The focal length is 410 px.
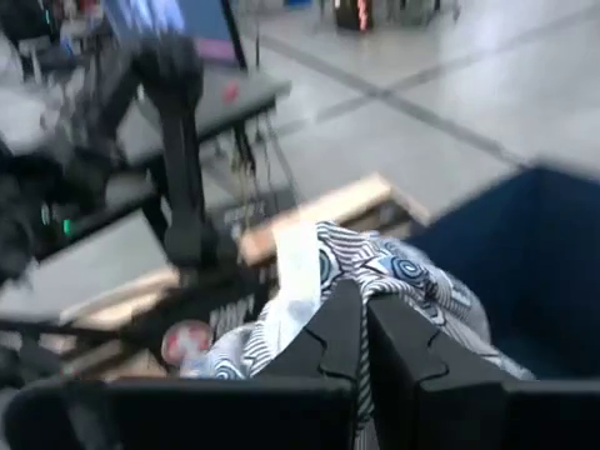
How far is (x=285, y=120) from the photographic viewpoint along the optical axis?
3.139 m

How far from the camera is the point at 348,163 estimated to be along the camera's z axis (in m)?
2.541

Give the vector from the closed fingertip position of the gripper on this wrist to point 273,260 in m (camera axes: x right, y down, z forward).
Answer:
(-0.064, 0.047, 0.641)

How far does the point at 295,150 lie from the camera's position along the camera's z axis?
276.5cm

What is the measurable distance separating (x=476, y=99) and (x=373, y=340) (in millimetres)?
3163

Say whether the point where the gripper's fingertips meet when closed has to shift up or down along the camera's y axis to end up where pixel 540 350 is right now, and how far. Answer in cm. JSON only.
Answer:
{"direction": "down", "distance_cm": 14.5}

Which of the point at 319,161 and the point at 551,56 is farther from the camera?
the point at 551,56

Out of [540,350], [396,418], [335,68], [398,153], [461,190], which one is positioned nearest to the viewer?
[396,418]

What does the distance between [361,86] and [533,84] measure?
1.288 metres

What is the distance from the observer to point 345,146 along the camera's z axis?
2693 millimetres

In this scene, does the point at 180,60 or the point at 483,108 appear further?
the point at 483,108

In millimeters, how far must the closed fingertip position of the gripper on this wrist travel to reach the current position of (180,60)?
507

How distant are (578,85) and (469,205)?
10.120ft

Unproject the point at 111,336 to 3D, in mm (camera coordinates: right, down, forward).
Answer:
(-283, 169, 621)

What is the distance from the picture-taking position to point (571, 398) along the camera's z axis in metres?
0.033

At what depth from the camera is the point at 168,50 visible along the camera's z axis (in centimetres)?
51.3

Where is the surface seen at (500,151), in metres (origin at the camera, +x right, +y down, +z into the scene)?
(1.176, -0.428, 2.306)

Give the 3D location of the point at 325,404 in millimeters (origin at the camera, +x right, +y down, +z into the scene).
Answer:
(2, 15, 34)

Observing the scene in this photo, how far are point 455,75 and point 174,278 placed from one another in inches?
123.58

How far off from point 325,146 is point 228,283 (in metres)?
2.275

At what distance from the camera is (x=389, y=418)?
7.3 centimetres

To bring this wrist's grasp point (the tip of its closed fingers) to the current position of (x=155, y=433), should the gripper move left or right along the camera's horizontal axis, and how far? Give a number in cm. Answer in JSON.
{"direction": "left", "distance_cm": 2.9}

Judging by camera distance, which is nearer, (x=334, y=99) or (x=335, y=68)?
(x=334, y=99)

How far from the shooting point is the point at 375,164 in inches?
97.33

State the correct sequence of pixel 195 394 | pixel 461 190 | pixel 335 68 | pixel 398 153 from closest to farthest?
pixel 195 394
pixel 461 190
pixel 398 153
pixel 335 68

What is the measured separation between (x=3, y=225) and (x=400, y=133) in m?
2.623

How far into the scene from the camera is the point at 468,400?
0.043 m
